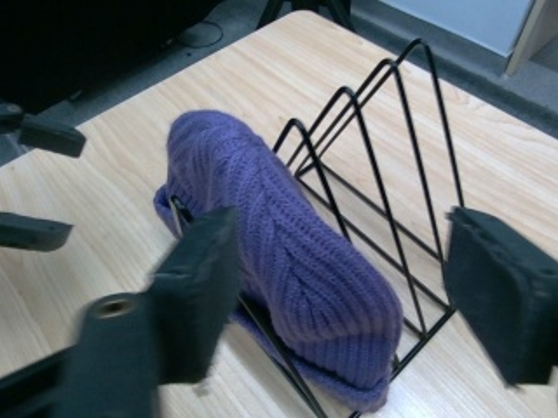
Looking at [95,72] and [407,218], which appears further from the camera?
[95,72]

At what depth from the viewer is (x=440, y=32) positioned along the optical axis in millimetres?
1355

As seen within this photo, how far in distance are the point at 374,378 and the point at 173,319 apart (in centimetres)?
16.8

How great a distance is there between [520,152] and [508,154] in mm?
13

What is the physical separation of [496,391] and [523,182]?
0.651 feet

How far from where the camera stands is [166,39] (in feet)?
4.857

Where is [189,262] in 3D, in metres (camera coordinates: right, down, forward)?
(-0.017, 0.010, 0.075)

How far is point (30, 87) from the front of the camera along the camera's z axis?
3.962 ft

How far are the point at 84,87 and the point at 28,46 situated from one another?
36.6cm

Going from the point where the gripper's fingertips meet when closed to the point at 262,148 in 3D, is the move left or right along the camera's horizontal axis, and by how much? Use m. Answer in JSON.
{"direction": "left", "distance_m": 0.025}

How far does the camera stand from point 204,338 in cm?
7.3

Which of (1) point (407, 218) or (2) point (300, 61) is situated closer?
(1) point (407, 218)

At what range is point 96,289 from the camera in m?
0.335

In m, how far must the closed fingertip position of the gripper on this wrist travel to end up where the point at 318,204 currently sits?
0.246

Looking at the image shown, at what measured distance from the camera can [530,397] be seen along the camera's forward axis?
0.246 m

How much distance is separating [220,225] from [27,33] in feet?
4.361

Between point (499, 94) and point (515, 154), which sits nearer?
point (515, 154)

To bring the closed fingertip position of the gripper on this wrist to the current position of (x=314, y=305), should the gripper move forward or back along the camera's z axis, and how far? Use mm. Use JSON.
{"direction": "forward", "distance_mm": 52}

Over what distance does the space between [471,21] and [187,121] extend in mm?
1415

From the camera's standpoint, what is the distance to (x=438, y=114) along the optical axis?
40.8 cm

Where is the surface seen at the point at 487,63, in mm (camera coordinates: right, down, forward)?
(740, -518, 1280)

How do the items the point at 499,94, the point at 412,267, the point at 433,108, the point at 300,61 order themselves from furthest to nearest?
the point at 499,94 > the point at 300,61 > the point at 433,108 > the point at 412,267

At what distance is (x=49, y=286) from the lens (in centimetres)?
34.2

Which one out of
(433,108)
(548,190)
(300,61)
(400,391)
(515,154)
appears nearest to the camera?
(400,391)

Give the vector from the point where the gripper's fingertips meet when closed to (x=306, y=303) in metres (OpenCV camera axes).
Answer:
(-0.007, 0.034, 0.051)

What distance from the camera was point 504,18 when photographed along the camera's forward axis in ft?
3.815

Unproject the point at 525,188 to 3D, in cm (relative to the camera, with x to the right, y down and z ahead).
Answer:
(23.4, -1.9, 33.9)
